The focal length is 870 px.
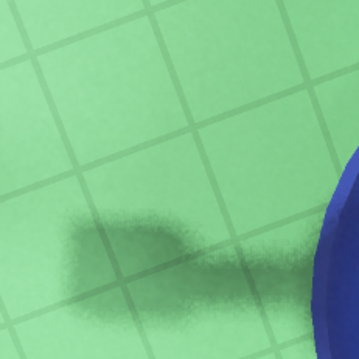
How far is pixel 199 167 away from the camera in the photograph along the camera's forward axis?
0.679 feet

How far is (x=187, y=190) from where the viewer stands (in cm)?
20.8

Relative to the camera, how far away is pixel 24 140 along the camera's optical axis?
0.205 metres

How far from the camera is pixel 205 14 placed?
0.201 metres

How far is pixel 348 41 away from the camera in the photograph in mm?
202

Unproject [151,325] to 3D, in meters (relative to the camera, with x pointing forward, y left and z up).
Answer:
(0.214, 0.007, -0.036)

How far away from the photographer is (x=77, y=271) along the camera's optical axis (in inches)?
8.30

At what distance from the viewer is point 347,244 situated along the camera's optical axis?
0.633 feet

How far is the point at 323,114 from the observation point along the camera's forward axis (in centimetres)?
20.5

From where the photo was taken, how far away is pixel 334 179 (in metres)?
0.208

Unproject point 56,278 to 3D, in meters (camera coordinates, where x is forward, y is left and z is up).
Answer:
(0.211, 0.030, -0.024)
